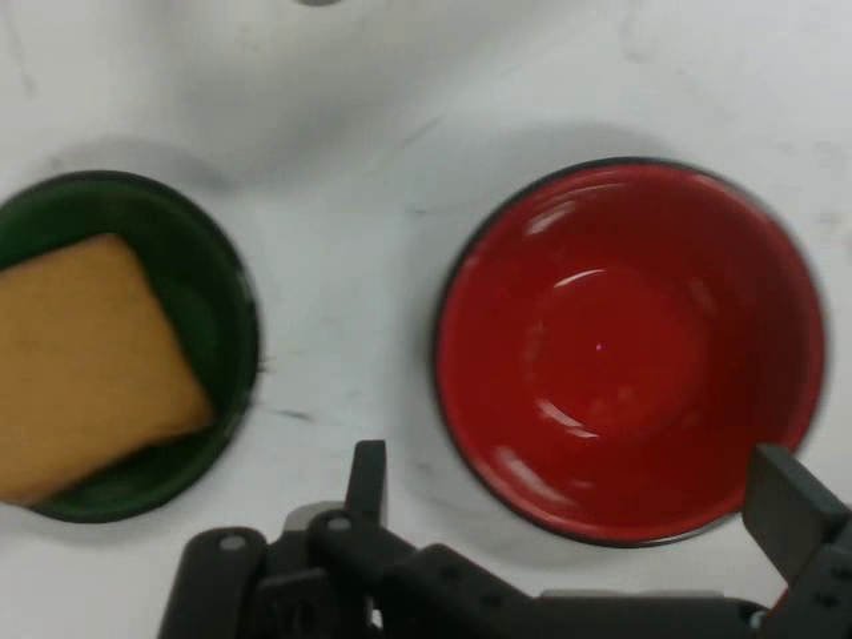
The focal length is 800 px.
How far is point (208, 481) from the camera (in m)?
0.408
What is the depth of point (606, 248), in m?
0.370
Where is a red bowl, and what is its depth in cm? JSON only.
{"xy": [626, 348], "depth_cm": 38.0}
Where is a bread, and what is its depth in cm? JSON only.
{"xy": [87, 358], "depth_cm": 36.9}
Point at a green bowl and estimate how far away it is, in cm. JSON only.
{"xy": [222, 300], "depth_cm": 37.9}
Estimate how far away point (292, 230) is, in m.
0.407
